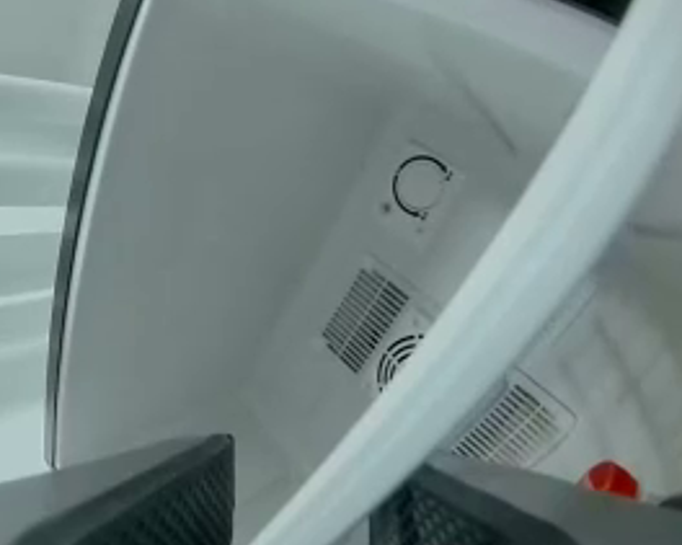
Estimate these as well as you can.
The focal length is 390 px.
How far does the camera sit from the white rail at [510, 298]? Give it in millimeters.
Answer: 62 mm from the camera.
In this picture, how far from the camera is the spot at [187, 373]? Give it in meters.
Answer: About 0.297 m from the camera.
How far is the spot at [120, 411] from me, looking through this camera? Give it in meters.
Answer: Looks like 0.260 m.
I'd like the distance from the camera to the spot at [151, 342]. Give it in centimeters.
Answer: The camera is 24.2 cm from the spot at [151, 342].
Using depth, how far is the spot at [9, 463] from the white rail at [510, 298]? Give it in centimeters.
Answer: About 87.1 cm apart.
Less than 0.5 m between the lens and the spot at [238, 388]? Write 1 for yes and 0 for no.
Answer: 1
